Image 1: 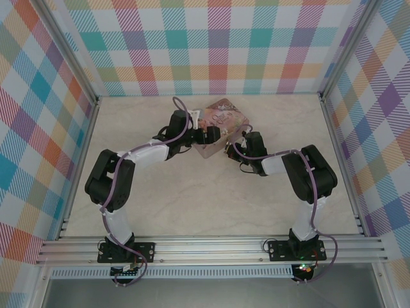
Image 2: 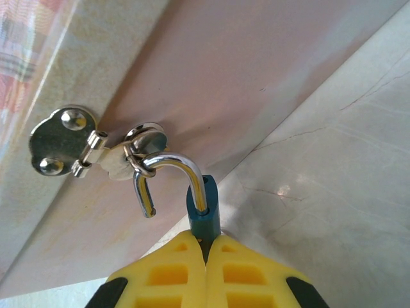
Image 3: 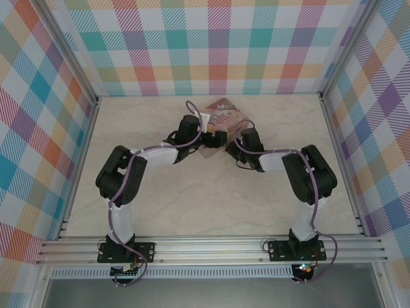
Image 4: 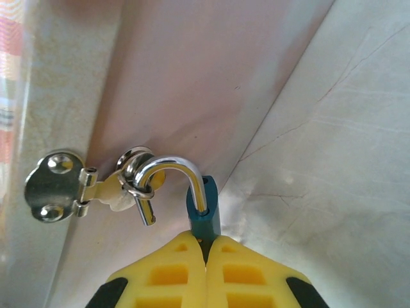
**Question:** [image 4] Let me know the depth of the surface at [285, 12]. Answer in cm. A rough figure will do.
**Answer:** approximately 7 centimetres

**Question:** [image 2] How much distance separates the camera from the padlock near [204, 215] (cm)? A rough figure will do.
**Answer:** approximately 8 centimetres

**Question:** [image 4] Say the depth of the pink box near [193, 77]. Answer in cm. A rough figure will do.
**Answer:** approximately 7 centimetres

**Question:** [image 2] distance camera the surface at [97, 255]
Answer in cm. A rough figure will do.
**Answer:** approximately 13 centimetres

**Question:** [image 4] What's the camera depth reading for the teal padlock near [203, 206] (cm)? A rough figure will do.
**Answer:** approximately 8 centimetres

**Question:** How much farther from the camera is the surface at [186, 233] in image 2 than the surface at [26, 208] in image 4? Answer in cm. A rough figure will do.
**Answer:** 3 centimetres

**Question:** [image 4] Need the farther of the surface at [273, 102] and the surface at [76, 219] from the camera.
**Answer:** the surface at [273, 102]

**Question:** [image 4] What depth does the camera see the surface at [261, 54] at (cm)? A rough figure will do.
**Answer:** approximately 8 centimetres

